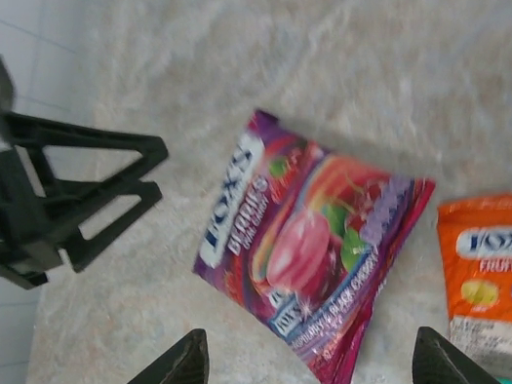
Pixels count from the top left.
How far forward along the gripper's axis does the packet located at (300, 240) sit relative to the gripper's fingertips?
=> 12.0 centimeters
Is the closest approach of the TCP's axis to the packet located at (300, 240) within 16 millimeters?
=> no
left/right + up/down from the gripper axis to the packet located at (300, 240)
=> left: 0.5 centimeters; down: 3.9 centimeters
